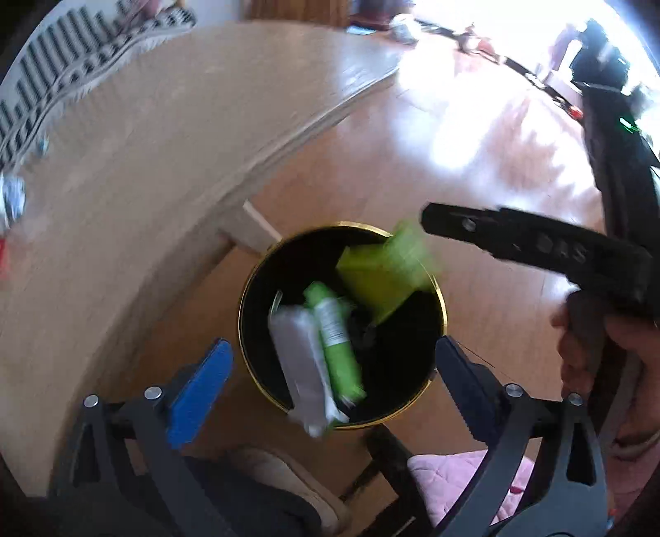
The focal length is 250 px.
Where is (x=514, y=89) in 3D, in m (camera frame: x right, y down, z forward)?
(1.503, -1.466, 1.262)

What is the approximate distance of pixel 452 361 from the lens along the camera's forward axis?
90 millimetres

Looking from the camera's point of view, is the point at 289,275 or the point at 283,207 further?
the point at 283,207

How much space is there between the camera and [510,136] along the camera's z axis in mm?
904

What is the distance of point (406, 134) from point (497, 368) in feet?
2.69

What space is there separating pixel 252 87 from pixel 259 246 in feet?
0.71

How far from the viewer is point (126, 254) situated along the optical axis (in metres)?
0.09

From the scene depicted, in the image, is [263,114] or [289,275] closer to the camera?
[263,114]

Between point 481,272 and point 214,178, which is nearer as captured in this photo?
point 214,178

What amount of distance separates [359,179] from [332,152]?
141 mm

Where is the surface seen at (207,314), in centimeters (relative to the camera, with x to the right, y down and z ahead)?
(-28.9, 10.8, 53.5)

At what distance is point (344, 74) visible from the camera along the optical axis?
0.504 ft

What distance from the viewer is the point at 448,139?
2.688 ft

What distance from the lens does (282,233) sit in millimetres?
625

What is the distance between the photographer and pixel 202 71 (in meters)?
0.16

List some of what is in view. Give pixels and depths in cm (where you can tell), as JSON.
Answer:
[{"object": "pink cushion", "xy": [454, 475]}, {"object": "lime-green bag", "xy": [384, 273]}, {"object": "white packet", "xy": [305, 364]}, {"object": "green tube", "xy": [334, 335]}, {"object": "light wooden table", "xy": [144, 165], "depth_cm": 11.1}]

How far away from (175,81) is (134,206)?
0.16 meters

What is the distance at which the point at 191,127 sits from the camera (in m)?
0.12
